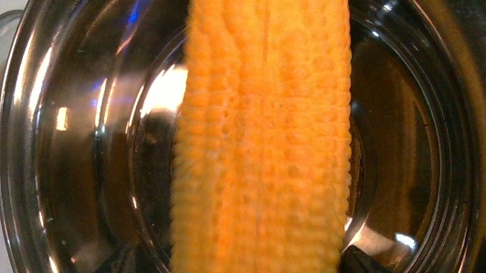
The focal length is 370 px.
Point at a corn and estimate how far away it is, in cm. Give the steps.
Pixel: (260, 181)
Edge pixels: (175, 168), (348, 173)
Size in the image = √((348 − 175)² + (173 − 168)²) = 173 px
Actual size ≈ 4.1 cm
Distance = focal length × actual size / size in the image = 370 × 4.1 / 173 = 8.8 cm
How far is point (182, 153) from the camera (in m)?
0.087
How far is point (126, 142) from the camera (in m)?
0.252
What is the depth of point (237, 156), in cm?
8.3
